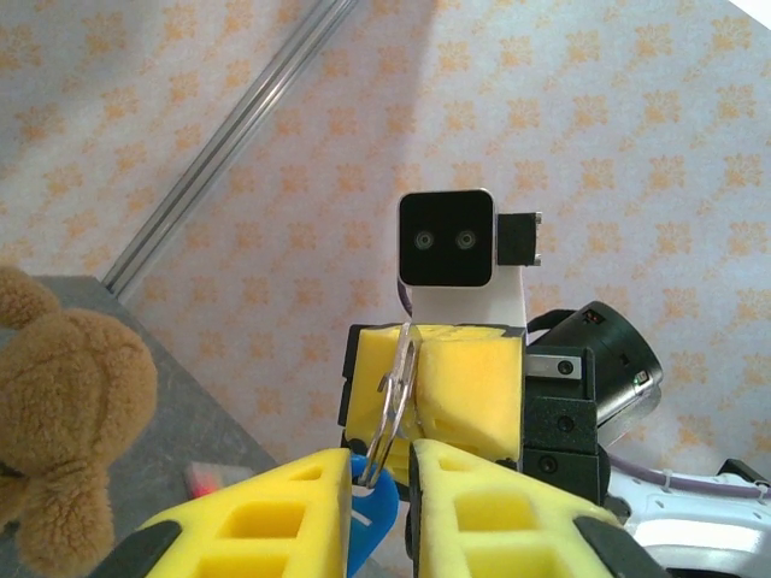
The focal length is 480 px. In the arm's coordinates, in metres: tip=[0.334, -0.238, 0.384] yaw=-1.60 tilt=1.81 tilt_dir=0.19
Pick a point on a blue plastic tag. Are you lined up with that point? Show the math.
Blue plastic tag: pixel (376, 511)
Where the gripper would land, going straight down: (378, 473)
Error right in the picture: about 0.003 m
Error up in the picture: about -0.004 m
Picture right, in the arm's axes = (cos(yaw), sin(yaw)) = (cos(-1.60), sin(-1.60)) = (-0.029, -1.000)
Picture up, in the arm's axes = (-sin(yaw), cos(yaw)) = (1.000, -0.029)
Move = error right * picture right + error up * picture up = 0.003 * (-0.029, -1.000) + (-0.004) * (1.000, -0.029) = (-0.004, -0.003) m
New position = tip + move = (0.334, -0.238) + (-0.004, -0.003) = (0.330, -0.241) m
Length of the move = sqrt((-0.004)^2 + (-0.003)^2) = 0.005 m
Lined up (within 0.02 m)? 0.005 < 0.02, so yes
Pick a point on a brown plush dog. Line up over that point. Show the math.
Brown plush dog: pixel (78, 378)
Where the gripper would land, going straight down: (378, 473)
Error right in the picture: about -0.120 m
Error up in the picture: about 0.203 m
Picture right, in the arm's axes = (cos(yaw), sin(yaw)) = (cos(-1.60), sin(-1.60)) = (-0.029, -1.000)
Picture up, in the arm's axes = (-sin(yaw), cos(yaw)) = (1.000, -0.029)
Move = error right * picture right + error up * picture up = -0.120 * (-0.029, -1.000) + 0.203 * (1.000, -0.029) = (0.206, 0.114) m
New position = tip + move = (0.334, -0.238) + (0.206, 0.114) = (0.540, -0.124) m
Length of the move = sqrt(0.206^2 + 0.114^2) = 0.235 m
Lined up already (within 0.02 m)? 0.235 >= 0.02, so no
